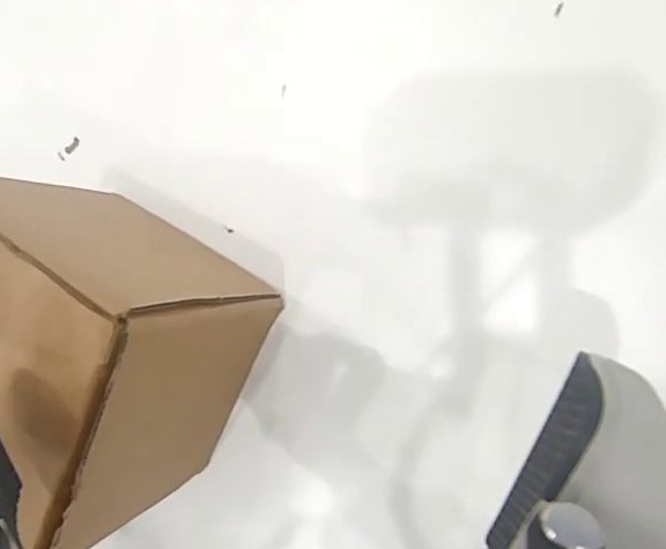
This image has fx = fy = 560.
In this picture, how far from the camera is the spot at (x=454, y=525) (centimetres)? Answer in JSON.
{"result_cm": 16.7}

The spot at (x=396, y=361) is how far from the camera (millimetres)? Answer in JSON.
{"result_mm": 172}

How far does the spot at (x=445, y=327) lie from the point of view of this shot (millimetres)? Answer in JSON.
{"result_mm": 167}

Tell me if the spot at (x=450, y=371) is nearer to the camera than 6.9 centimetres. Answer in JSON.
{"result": false}

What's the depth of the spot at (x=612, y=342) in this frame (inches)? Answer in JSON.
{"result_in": 6.1}

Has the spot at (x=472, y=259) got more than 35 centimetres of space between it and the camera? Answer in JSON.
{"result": false}

